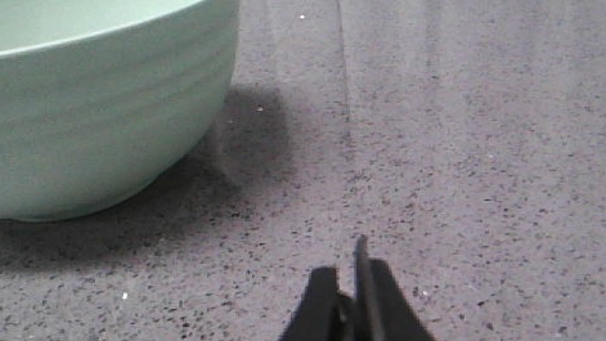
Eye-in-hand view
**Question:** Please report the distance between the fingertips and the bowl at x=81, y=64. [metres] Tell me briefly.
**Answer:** The bowl lies roughly 0.15 m from the fingertips.

